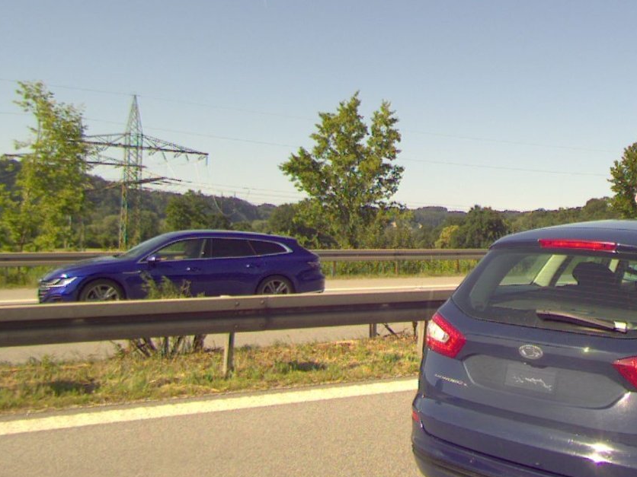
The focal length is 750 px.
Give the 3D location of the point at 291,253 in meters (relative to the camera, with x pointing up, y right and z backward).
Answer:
(-0.26, -0.44, -13.92)

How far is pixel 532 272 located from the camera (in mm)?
4172

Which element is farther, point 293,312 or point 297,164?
point 297,164

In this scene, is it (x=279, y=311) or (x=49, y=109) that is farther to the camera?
(x=49, y=109)

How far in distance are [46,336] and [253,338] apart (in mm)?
4446

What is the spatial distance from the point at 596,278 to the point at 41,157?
70.4 ft

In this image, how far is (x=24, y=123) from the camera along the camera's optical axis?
888 inches

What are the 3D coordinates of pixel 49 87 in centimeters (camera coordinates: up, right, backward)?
(432, -778, -2366)

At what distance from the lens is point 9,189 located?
2524 centimetres

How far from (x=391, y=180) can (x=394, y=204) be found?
1108 millimetres

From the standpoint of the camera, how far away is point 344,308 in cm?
709

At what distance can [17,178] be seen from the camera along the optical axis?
75.8 ft

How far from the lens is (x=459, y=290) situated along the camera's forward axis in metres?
3.50

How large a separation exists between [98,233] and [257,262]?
9.60 m

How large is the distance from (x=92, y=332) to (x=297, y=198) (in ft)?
74.6

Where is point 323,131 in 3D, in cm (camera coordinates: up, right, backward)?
(379, 24, -2795)

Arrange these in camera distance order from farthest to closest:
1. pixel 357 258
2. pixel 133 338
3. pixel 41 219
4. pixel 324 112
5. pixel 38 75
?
pixel 324 112 → pixel 38 75 → pixel 41 219 → pixel 357 258 → pixel 133 338

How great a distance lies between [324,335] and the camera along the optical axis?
9241 mm

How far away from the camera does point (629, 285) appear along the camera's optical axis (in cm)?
359

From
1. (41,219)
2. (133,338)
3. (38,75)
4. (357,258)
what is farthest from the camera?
(38,75)

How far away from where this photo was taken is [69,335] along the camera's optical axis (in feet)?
20.6

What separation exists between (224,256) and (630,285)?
10.2 meters
